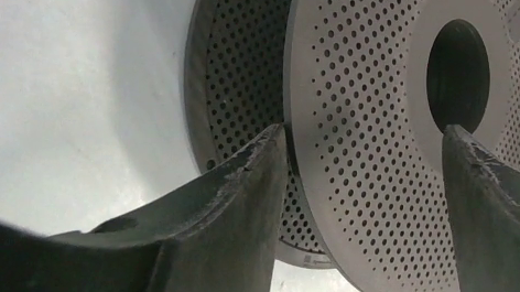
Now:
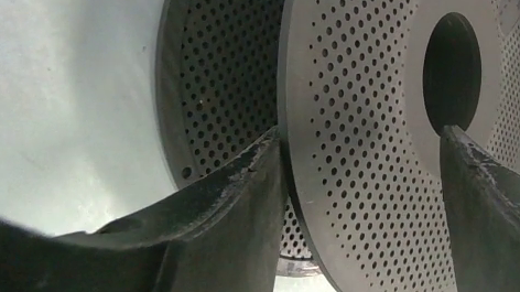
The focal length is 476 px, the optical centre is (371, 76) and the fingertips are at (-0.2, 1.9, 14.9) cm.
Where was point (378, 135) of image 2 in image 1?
[380, 130]
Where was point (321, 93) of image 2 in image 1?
[323, 89]
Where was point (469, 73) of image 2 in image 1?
[478, 77]
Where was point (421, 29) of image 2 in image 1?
[423, 33]
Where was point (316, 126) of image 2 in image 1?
[319, 119]
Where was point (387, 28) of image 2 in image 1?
[388, 32]
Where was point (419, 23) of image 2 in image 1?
[420, 28]
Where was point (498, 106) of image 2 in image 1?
[508, 110]
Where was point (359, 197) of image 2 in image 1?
[366, 196]
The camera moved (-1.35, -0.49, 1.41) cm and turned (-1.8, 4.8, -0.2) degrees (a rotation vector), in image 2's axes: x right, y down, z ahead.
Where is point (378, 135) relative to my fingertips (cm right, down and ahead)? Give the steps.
Same point in image 1: (380, 130)
Lens distortion: small
Corrected for the turn = (380, 130) rotated by (1.8, -4.8, 0.2) degrees = (340, 115)
Disparity in x = 340 - 378 = -38 px
Pixels from centre = 340 - 371 = -31 px
Depth = (focal length * move right - pixels from centre * move ahead) / disparity = (476 * (-1.35) - (-31) * 1.41) / (-38) = (-642.6 - (-43.71)) / (-38) = -598.89 / (-38) = 15.8 cm
Right of the camera = (x - centre x) * depth / focal length = (378 - 371) * 15.8 / 476 = 0.2 cm
Down from the camera = (y - centre y) * depth / focal length = (135 - 76) * 15.8 / 476 = 2.0 cm
From the fingertips = (right, down, depth) - fingertips = (0.2, 2.0, 15.8) - (-0.2, 1.9, 14.9) = (0.4, 0.1, 0.9) cm
Would the fingertips close on that exact spot? maybe
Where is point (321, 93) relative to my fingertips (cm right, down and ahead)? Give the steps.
Same point in image 1: (323, 89)
Lens distortion: small
Corrected for the turn = (323, 89) rotated by (1.8, -4.8, 0.2) degrees = (282, 74)
Disparity in x = 282 - 321 = -39 px
Pixels from centre = 282 - 371 = -89 px
Depth = (focal length * move right - pixels from centre * move ahead) / disparity = (476 * (-1.35) - (-89) * 1.41) / (-39) = (-642.6 - (-125.49)) / (-39) = -517.11 / (-39) = 13.3 cm
Right of the camera = (x - centre x) * depth / focal length = (321 - 371) * 13.3 / 476 = -1.4 cm
Down from the camera = (y - centre y) * depth / focal length = (93 - 76) * 13.3 / 476 = 0.5 cm
From the fingertips = (right, down, depth) - fingertips = (-1.4, 0.5, 13.3) - (-0.2, 1.9, 14.9) = (-1.2, -1.4, -1.6) cm
Would the fingertips close on that exact spot? no
